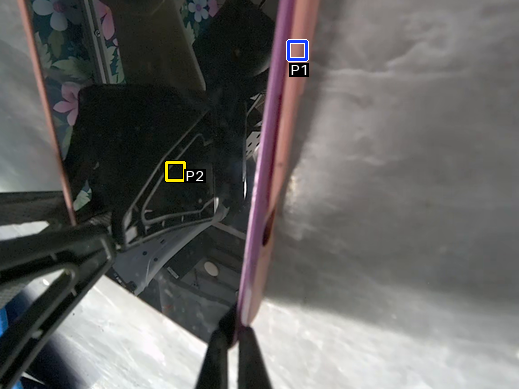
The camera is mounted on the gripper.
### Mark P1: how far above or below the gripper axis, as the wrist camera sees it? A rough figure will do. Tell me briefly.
Target offset 80 mm up.

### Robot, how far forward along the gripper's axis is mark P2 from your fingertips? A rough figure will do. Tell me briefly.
Around 17 mm forward.

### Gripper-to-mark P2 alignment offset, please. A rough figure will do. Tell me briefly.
14 mm left and 48 mm up.

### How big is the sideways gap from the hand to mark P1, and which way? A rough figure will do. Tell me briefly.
Best guess: 15 mm right.

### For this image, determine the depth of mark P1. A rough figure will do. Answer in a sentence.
It's about 62 mm away.

